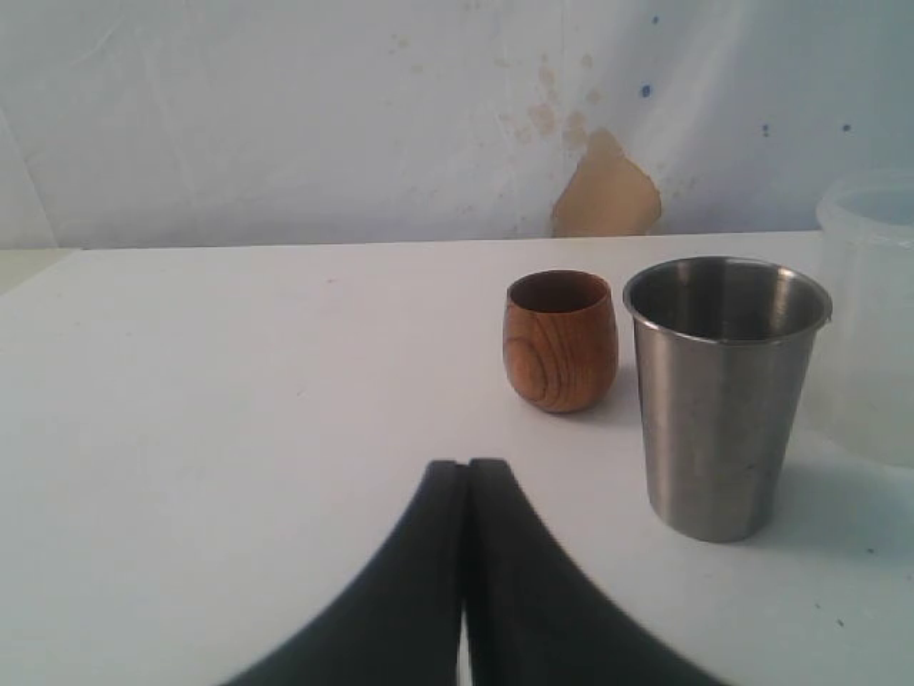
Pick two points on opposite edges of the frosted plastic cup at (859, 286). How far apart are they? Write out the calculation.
True span ≈ 15.8 cm
Edges: (859, 175), (859, 455)
Apparent span = 455 - 175 = 280 px
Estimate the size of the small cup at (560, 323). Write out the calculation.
True span ≈ 8.8 cm
Edges: (560, 270), (560, 412)
Apparent span = 412 - 270 = 142 px
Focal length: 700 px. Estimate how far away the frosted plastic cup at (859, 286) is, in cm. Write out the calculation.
Depth = focal length · true span / apparent span = 700 · 15.8 / 280 = 39.5 cm
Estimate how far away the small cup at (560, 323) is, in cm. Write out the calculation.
Depth = focal length · true span / apparent span = 700 · 8.8 / 142 = 43.4 cm
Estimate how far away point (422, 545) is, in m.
0.087
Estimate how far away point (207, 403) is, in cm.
49.0
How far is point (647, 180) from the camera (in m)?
0.718
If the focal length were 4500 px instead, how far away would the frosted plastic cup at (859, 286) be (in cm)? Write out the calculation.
Depth = focal length · true span / apparent span = 4500 · 15.8 / 280 = 253.9 cm
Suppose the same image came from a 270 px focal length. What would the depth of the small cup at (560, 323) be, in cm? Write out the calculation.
Depth = focal length · true span / apparent span = 270 · 8.8 / 142 = 16.7 cm
